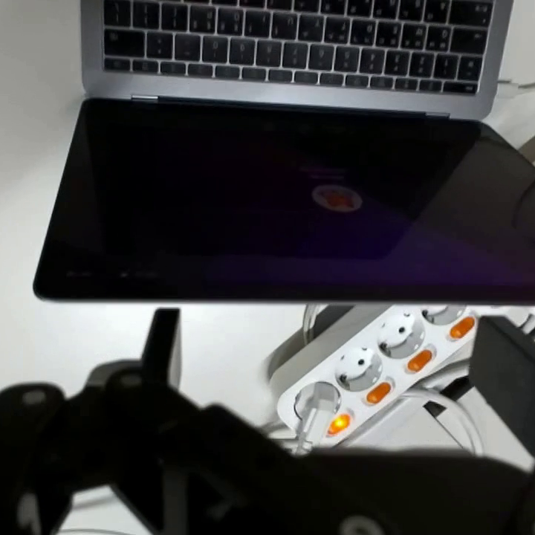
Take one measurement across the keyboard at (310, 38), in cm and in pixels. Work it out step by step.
Actual span ≈ 27.3 cm
Endpoints: (104, 28), (485, 48)
Span in the image = √((485 - 104)² + (48 - 28)²) = 382 px
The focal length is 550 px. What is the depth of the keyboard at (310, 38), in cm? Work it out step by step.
Distance = focal length × actual span / span in the image = 550 × 27.3 / 382 = 39.3 cm
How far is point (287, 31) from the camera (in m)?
0.378
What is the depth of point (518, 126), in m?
0.430
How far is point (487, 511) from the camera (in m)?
0.083
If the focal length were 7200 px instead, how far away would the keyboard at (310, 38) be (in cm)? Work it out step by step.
Distance = focal length × actual span / span in the image = 7200 × 27.3 / 382 = 514.6 cm
